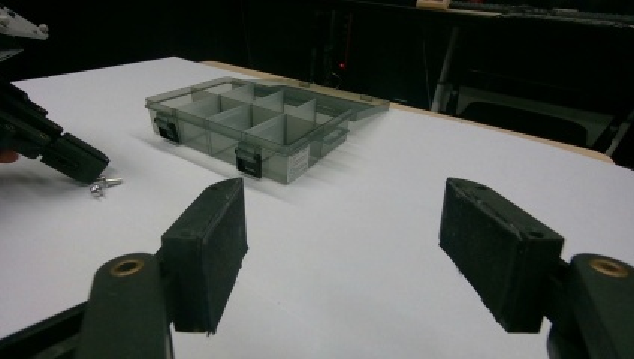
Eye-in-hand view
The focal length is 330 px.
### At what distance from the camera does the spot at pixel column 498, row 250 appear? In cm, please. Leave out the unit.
7.4

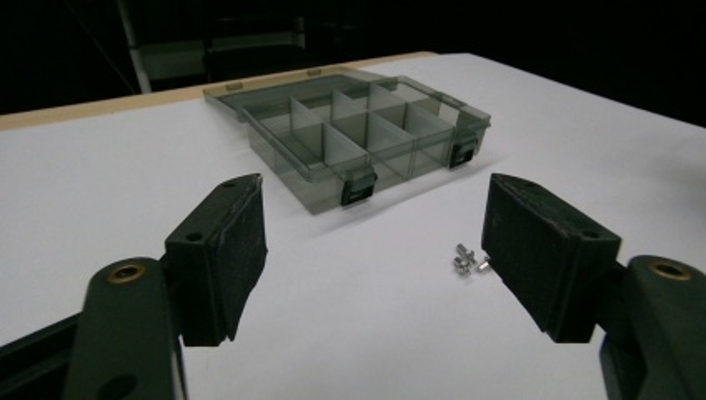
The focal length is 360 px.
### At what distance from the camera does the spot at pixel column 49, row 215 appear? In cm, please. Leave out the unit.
25.8

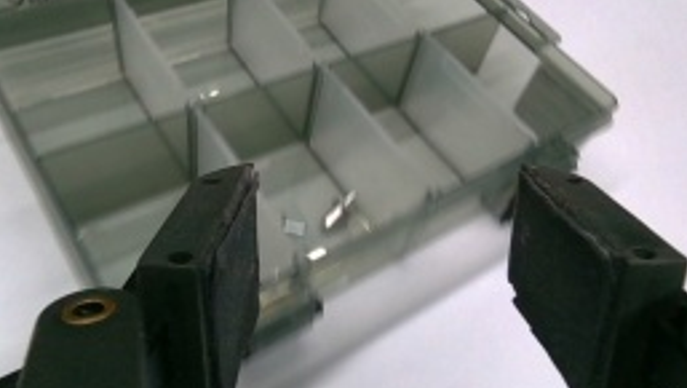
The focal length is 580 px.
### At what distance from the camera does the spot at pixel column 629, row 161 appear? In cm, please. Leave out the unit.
26.7

